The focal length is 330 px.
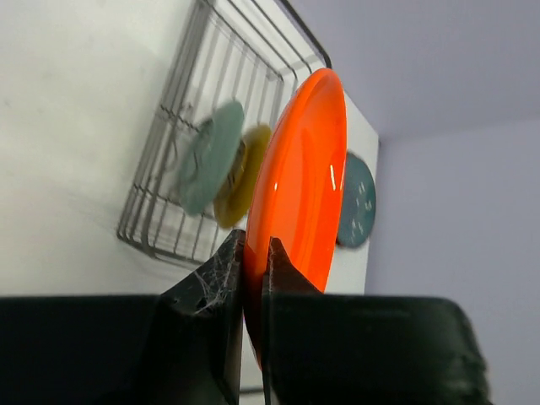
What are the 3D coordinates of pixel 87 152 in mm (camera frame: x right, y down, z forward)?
(-200, -58, 360)

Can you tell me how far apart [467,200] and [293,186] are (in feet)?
2.66

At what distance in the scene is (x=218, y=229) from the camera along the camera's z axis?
0.49 m

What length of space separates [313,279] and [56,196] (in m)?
0.28

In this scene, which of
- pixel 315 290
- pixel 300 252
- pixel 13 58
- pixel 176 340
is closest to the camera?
pixel 176 340

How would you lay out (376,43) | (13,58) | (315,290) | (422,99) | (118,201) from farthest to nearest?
(422,99), (376,43), (118,201), (13,58), (315,290)

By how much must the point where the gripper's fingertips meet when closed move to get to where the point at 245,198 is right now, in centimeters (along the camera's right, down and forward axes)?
(-2.3, -2.4, 23.2)

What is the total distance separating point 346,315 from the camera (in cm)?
3.3

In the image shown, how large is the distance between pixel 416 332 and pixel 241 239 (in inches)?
4.22

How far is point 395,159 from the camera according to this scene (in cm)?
101.2

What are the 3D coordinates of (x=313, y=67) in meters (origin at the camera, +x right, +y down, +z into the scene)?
(0.096, -0.307, 0.737)

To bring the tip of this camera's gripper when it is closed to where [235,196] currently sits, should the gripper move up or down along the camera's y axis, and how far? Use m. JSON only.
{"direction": "up", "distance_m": 0.028}

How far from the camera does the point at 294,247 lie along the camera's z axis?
0.21 metres

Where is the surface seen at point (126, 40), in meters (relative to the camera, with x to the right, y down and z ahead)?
(-0.176, -0.202, 0.400)

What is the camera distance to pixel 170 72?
446mm

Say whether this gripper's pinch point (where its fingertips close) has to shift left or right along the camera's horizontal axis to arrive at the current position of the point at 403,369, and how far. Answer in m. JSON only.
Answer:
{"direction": "right", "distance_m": 0.018}

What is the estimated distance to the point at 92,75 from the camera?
36.8 cm

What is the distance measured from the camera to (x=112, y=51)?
38.6cm

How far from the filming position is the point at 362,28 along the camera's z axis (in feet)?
2.19

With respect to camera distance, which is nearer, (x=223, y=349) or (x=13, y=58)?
(x=223, y=349)

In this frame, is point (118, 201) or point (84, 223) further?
point (118, 201)

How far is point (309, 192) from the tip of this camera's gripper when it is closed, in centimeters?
7.3

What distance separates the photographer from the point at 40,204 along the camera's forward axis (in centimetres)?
32.5

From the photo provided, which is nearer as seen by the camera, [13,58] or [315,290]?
[315,290]

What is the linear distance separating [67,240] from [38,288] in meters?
0.05

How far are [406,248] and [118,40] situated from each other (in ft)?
2.65

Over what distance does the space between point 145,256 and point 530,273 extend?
30.88 inches
